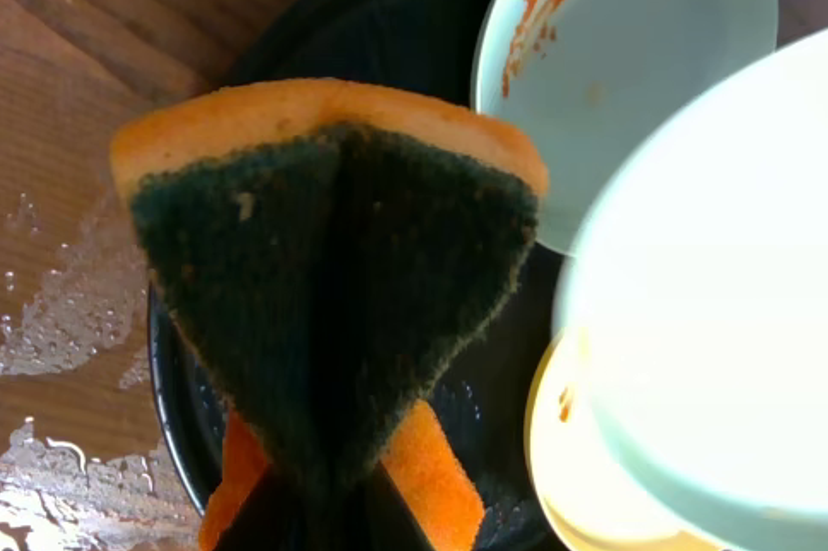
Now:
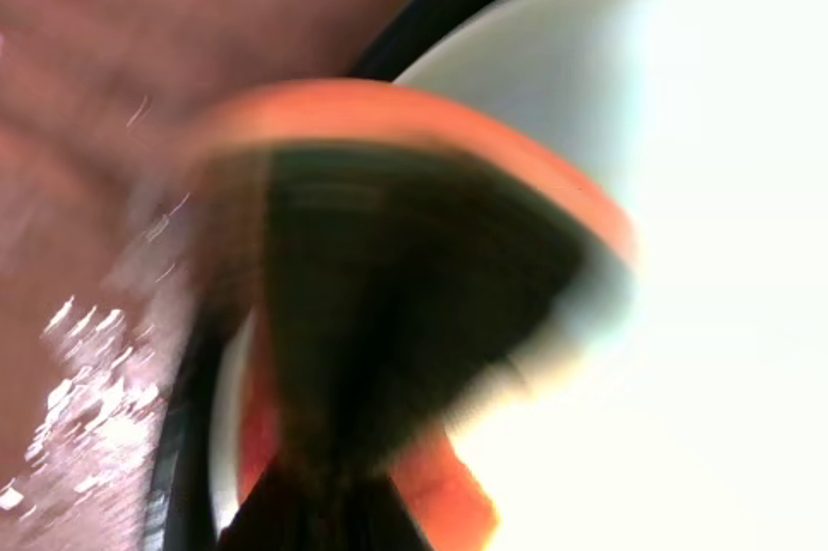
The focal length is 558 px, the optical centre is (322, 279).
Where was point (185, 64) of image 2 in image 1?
[165, 22]
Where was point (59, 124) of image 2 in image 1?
[96, 45]
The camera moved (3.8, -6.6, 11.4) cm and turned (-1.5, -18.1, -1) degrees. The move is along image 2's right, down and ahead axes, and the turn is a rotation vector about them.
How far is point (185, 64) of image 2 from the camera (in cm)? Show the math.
Match in image 1: (165, 22)
Lens distortion: small
Without the rotation = (165, 22) rotated by (1.5, 18.1, 1) degrees = (349, 12)
Disparity in x = 349 - 185 = 164 px
Pixels from centre = 349 - 322 = 27 px
Depth = (focal length * move right - pixels from centre * move ahead) / disparity = (558 * 3.8 - 27 * 11.4) / 164 = (2120.4 - 307.8) / 164 = 1812.6 / 164 = 11.1 cm
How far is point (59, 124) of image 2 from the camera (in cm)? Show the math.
Match in image 1: (96, 45)
Lens distortion: small
Without the rotation = (96, 45) rotated by (1.5, 18.1, 1) degrees = (286, 43)
Disparity in x = 286 - 59 = 227 px
Pixels from centre = 286 - 322 = -36 px
Depth = (focal length * move right - pixels from centre * move ahead) / disparity = (558 * 3.8 - (-36) * 11.4) / 227 = (2120.4 - (-410.4)) / 227 = 2530.8 / 227 = 11.1 cm
